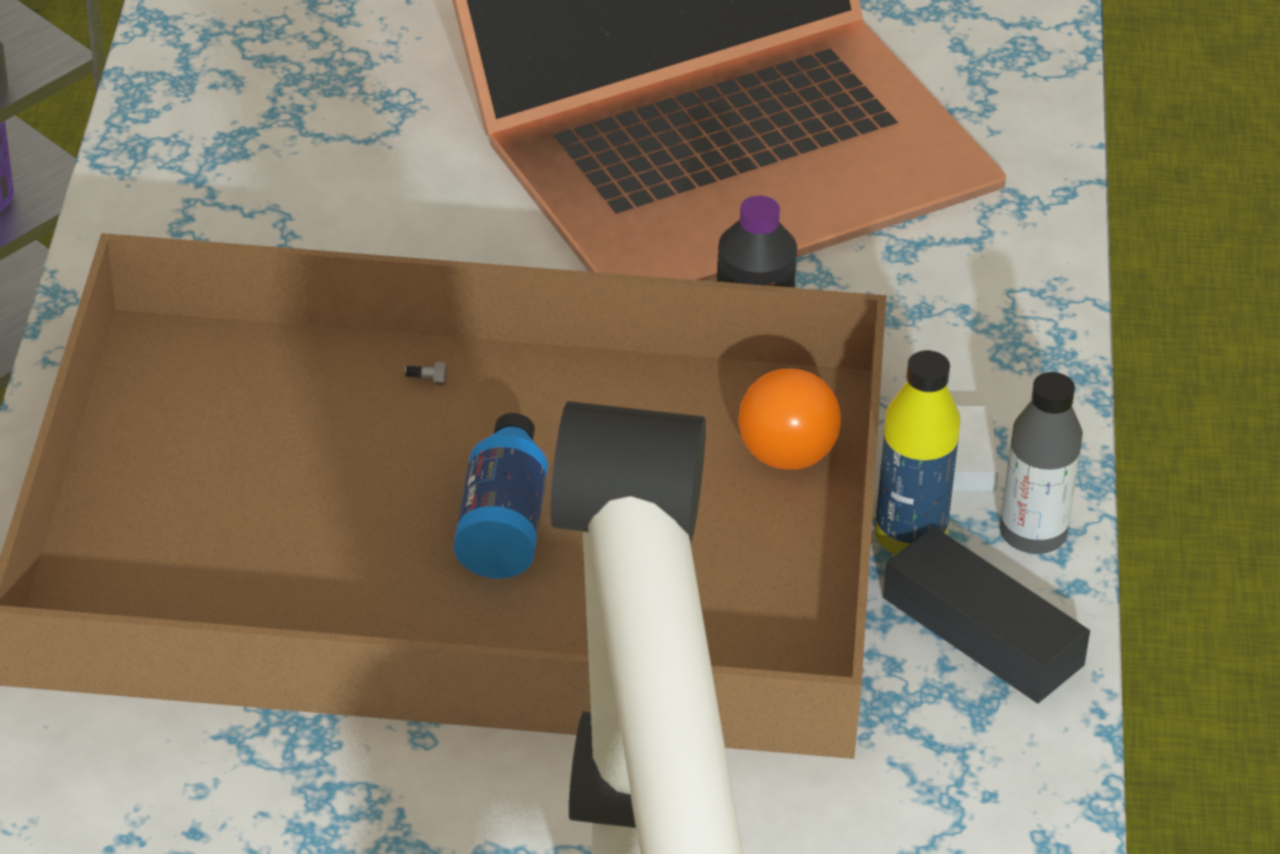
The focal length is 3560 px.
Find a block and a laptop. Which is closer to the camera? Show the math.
Block: at (976, 451), depth ≈ 264.8 cm
Laptop: at (709, 124), depth ≈ 293.2 cm
Depths: 264.8 < 293.2
Answer: block
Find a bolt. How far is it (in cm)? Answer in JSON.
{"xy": [429, 372], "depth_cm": 270.4}
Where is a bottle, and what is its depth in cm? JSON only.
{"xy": [502, 501], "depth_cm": 253.9}
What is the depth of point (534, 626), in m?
2.531
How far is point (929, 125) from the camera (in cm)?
294.0
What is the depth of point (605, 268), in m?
2.800
